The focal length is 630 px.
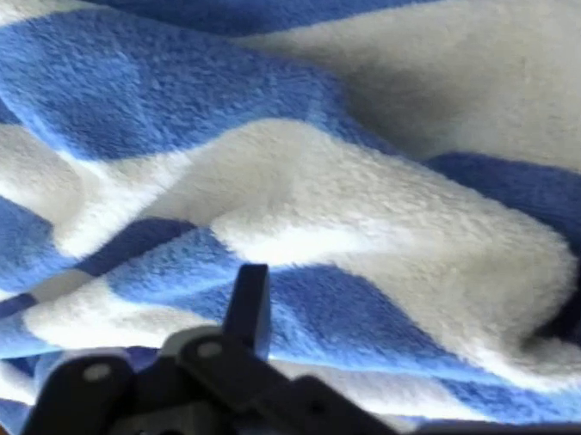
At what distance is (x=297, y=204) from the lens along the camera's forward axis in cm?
24.3

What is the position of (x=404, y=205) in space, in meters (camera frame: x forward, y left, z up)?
(0.221, -0.040, 0.004)

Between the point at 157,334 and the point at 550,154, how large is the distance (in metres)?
0.230

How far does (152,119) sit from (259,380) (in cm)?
19.8

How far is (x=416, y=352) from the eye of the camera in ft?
0.722

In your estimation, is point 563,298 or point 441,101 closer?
point 563,298

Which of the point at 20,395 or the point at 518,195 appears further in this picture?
the point at 20,395

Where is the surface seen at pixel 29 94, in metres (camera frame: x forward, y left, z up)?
(0.312, 0.126, 0.060)

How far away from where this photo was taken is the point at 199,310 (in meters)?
0.332

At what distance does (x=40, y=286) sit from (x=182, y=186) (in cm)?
18.5

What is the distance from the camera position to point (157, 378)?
0.116 metres

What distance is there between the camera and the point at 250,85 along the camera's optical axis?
0.855 ft

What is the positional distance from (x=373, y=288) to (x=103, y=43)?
0.521 ft

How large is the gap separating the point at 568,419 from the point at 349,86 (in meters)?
0.153

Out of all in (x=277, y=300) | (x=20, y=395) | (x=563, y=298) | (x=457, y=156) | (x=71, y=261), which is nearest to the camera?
(x=563, y=298)

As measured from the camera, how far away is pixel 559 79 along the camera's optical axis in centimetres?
21.4

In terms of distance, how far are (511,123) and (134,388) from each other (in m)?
0.169

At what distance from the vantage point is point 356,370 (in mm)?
278

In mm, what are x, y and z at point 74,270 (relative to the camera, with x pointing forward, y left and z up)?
(396, 132, -32)

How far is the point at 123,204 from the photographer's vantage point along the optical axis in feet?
1.018

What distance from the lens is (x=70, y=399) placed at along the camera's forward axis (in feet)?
0.336

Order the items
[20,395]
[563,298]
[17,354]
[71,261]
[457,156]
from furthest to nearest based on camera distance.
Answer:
[20,395]
[17,354]
[71,261]
[457,156]
[563,298]

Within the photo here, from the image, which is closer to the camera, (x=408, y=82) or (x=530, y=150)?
(x=530, y=150)
